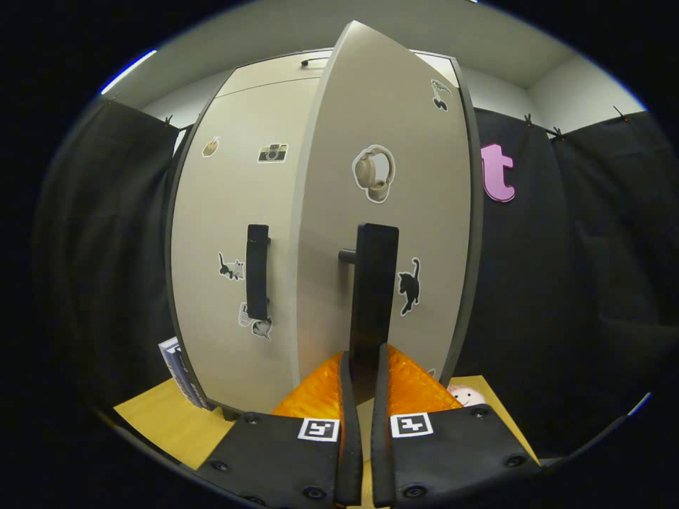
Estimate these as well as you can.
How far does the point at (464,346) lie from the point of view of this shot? Approximately 664 millimeters
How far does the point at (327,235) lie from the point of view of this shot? Approximately 165 millimeters
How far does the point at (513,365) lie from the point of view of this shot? Approximately 604 millimeters
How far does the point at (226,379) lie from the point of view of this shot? Approximately 292 millimeters
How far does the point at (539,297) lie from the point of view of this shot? Approximately 598 millimeters
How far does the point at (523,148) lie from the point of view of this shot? Approximately 613 millimeters
